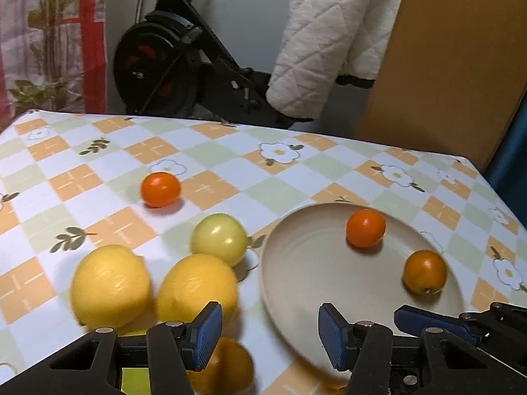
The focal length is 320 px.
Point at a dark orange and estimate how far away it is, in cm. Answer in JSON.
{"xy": [159, 190], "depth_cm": 29.0}
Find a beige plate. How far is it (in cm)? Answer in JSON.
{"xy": [310, 266], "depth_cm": 28.1}
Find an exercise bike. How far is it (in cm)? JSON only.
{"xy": [164, 77], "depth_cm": 107.1}
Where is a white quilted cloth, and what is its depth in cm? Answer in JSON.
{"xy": [345, 0], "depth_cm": 58.0}
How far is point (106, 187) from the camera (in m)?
0.32
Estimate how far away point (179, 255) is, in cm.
27.2
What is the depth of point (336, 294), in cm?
26.5
